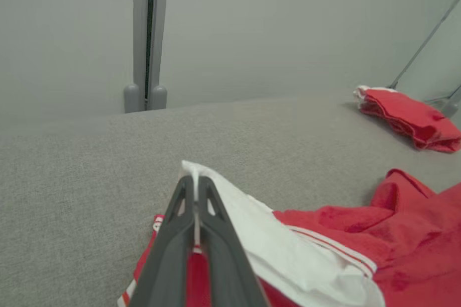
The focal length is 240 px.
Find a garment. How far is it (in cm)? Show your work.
Location: (412, 118)
Endpoints: (361, 86), (459, 149)
Apparent size = sqrt((459 - 361)^2 + (149 - 86)^2) = 117 px
Physical size ≈ 19.5 cm
Depth = focal length * physical size / apparent size = 240 * 19.5 / 117 = 40.0 cm
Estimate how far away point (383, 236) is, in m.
0.188
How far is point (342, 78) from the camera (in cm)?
82.7
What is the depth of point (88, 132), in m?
0.283
